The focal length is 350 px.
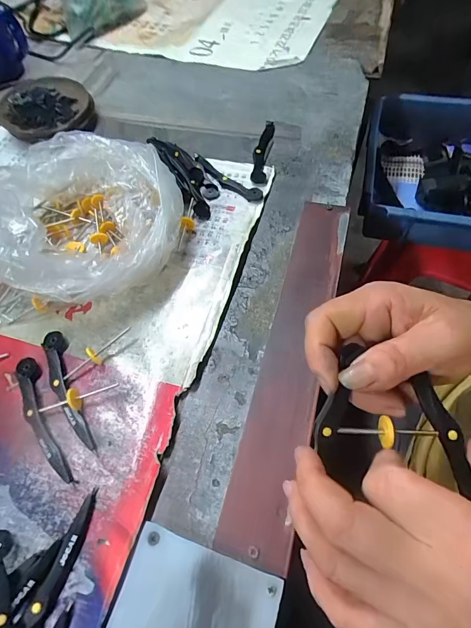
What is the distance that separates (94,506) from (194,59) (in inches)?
23.85

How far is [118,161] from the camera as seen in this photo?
35.0cm

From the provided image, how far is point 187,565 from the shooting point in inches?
8.85

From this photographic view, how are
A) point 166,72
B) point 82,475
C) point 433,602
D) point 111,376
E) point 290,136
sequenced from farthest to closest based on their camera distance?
point 166,72 > point 290,136 > point 111,376 > point 82,475 > point 433,602

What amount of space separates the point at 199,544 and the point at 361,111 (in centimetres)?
49.8

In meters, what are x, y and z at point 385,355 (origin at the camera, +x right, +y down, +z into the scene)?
(0.080, 0.022, 0.188)

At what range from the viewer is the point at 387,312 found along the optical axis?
0.665 feet

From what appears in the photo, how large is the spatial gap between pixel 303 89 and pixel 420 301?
407 mm

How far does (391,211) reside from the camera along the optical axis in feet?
1.632

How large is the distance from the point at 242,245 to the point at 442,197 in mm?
394

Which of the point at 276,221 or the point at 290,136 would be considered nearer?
the point at 276,221

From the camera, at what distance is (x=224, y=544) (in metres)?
0.236

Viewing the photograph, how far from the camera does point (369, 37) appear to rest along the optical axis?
56.4 centimetres

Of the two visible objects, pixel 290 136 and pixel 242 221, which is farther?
pixel 290 136

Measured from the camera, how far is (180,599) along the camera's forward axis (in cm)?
21.6

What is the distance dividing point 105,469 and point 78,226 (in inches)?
9.91

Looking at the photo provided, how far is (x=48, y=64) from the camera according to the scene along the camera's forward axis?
21.94 inches

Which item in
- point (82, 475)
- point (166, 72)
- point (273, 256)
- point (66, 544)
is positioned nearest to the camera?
point (66, 544)

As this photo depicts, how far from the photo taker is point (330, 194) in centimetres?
38.2

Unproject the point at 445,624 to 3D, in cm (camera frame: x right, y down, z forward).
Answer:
(8.1, 11.9, 13.6)

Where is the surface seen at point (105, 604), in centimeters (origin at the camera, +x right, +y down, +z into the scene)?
(-8.1, 18.0, 22.0)

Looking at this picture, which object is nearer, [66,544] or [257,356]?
[66,544]

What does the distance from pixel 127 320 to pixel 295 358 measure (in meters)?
0.155
